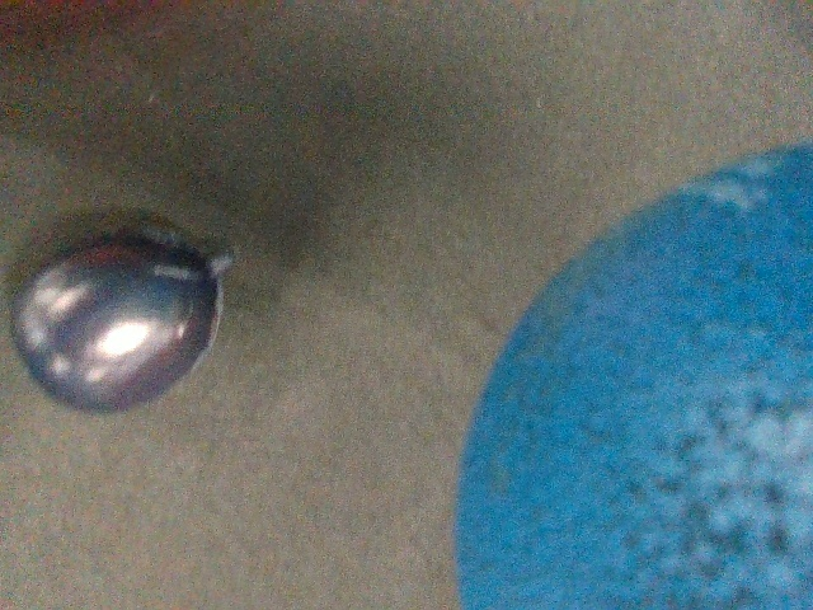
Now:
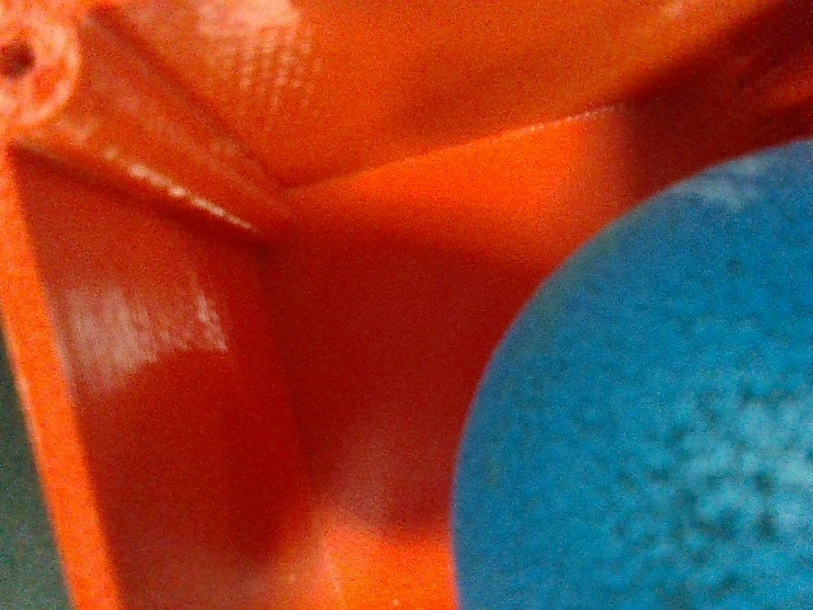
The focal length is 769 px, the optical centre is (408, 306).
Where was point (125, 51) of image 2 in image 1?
out of view
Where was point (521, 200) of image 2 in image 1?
out of view
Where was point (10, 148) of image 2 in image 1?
out of view
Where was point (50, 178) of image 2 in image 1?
out of view
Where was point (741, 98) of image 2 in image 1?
out of view
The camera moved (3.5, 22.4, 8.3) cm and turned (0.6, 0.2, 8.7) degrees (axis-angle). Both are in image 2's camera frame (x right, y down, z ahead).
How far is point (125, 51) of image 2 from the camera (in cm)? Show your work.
In image 1: out of view, so can't triangulate
Depth by eye ≈ 6.2 cm
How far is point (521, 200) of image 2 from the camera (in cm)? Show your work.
In image 1: out of view, so can't triangulate
Depth by eye ≈ 13.7 cm
